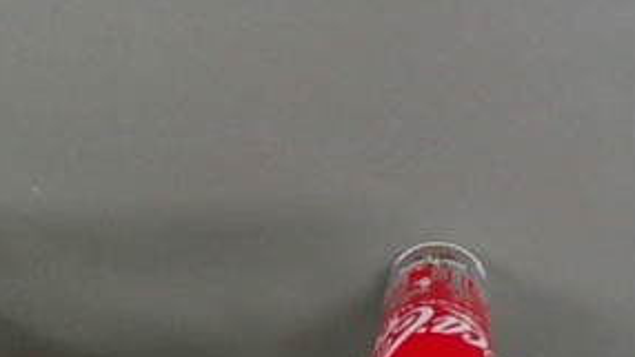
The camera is 42 centimetres above the tabletop.
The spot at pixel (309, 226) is 0 centimetres above the tabletop.
